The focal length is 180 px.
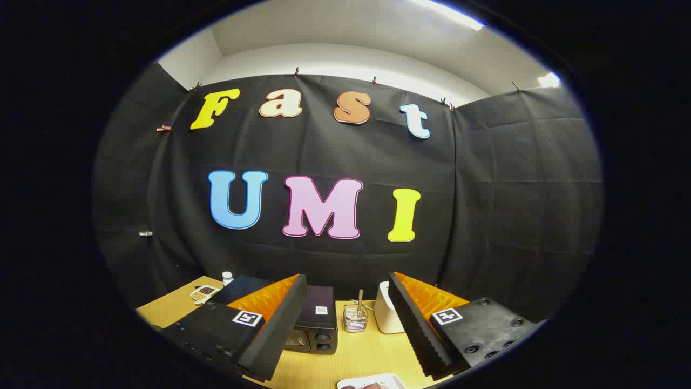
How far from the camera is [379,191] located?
0.849 m

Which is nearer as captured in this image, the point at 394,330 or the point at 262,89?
the point at 394,330

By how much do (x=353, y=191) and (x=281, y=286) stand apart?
726 millimetres

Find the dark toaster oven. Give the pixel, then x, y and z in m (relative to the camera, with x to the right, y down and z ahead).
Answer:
(316, 321), at (-0.077, 0.315, 0.310)

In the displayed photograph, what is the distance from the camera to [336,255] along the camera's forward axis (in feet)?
2.646

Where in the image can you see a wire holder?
[355,318]

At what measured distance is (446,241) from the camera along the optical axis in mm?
937

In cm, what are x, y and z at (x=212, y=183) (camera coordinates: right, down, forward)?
(-69.3, -10.2, 69.1)

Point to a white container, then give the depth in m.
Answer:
(385, 316), 0.438 m

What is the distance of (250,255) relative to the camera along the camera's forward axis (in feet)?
2.403

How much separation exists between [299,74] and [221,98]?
1.680 ft

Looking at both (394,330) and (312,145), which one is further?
(312,145)

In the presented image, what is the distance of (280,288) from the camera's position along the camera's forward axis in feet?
0.362

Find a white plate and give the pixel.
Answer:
[372, 382]

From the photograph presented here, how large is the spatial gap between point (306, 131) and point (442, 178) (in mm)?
800

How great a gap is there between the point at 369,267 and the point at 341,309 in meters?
0.299

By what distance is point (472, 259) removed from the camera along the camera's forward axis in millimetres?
778

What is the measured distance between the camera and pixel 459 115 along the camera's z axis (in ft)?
2.910

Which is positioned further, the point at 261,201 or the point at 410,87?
the point at 410,87

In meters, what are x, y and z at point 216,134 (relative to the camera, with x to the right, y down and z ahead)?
(-0.718, -0.417, 0.683)

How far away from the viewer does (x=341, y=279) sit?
0.808 metres
